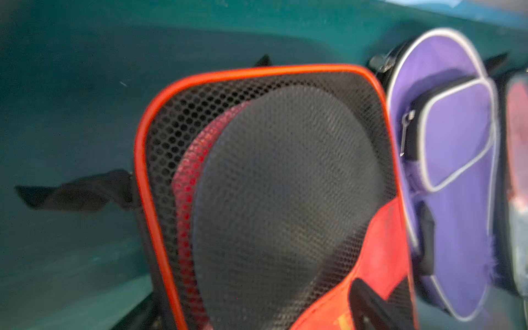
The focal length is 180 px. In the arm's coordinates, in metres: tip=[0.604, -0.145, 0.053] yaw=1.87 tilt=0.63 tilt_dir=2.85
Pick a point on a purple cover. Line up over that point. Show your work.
Purple cover: at (451, 142)
Spot straight below the gripper: (248, 263)
Error right in the picture ≈ 0.198 m
Error up in the picture ≈ 0.083 m
Picture right, in the arm's axes = (cos(yaw), sin(yaw)) = (cos(1.87), sin(1.87)) = (-0.295, 0.956)
Picture up, in the arm's axes = (-sin(yaw), cos(yaw)) = (-0.956, -0.295)
Move = error right × picture right + error up × picture up = 0.198 × (-0.295, 0.956) + 0.083 × (-0.956, -0.295) = (-0.138, 0.165) m
Goal = tip + move = (0.604, -0.145) + (-0.138, 0.165) = (0.466, 0.020) m
Length of the move = √((-0.138)² + 0.165²) = 0.215 m
Already lined up (within 0.02 m)? 0.215 ≥ 0.02, so no
